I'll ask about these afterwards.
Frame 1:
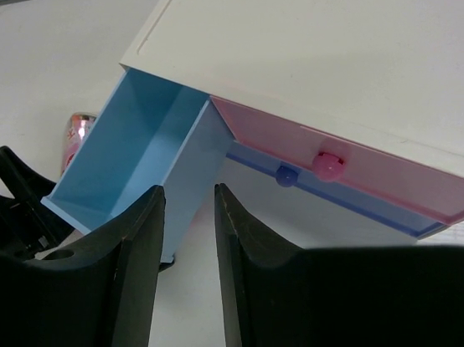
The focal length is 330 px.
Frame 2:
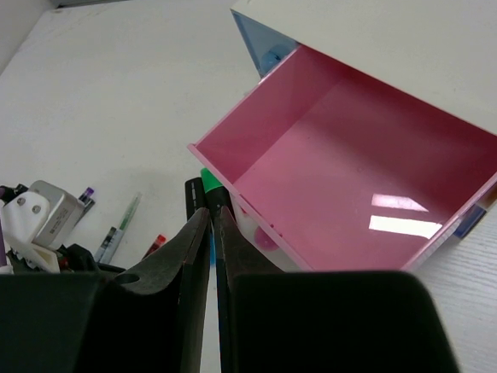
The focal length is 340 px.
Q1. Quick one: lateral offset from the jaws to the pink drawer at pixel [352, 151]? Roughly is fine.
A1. right by 10 cm

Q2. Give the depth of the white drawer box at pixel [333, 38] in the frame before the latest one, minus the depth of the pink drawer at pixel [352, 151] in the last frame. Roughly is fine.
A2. -7 cm

